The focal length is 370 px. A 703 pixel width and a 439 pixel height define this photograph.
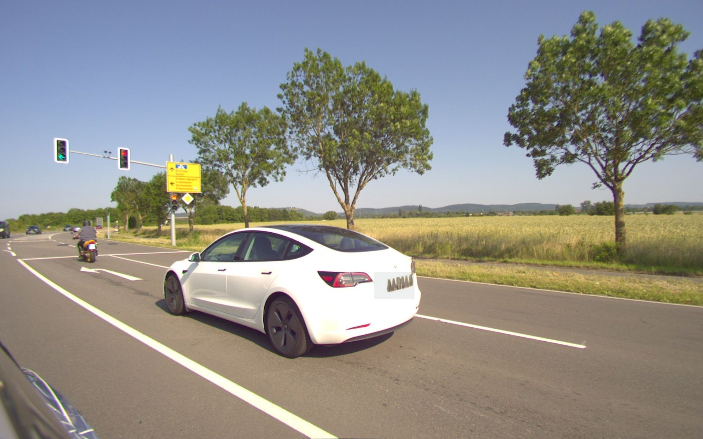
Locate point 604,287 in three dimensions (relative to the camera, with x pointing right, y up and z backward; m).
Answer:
(5.80, -1.52, -8.20)

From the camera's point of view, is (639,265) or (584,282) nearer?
(584,282)

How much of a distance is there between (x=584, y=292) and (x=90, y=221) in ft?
54.0

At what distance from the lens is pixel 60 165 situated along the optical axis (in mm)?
20923

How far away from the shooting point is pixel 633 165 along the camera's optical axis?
14.2 metres

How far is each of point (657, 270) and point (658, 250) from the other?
1953 millimetres

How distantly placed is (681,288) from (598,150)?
23.7 feet

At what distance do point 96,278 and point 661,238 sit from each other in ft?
71.0

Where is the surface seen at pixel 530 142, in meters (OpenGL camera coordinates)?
(8.21, 3.29, -16.24)

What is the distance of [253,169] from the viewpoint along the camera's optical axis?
38509mm

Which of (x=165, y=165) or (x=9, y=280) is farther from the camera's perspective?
(x=165, y=165)

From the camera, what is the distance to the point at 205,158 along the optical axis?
36563 millimetres

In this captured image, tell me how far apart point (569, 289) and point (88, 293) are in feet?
35.0

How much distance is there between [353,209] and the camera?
981 inches

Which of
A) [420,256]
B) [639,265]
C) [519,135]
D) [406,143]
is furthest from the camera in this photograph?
[406,143]

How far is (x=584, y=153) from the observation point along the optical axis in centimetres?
1618

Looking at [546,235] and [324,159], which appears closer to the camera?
[546,235]

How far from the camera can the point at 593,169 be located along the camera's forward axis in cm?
1546

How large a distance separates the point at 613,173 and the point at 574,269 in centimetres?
448

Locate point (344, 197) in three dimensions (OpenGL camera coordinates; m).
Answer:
(-0.10, 1.38, -24.78)

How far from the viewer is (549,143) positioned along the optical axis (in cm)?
1735

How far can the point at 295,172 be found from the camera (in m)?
27.3

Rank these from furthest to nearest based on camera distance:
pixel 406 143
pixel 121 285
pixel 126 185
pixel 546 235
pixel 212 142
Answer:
pixel 126 185
pixel 212 142
pixel 406 143
pixel 546 235
pixel 121 285
